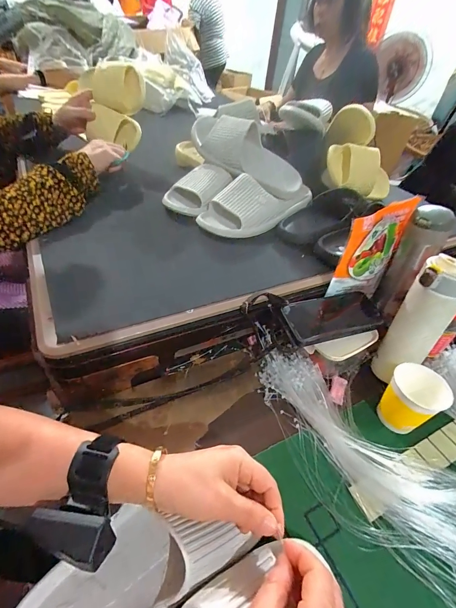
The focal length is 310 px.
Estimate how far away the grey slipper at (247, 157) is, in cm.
66.1
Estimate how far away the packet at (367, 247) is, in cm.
52.0
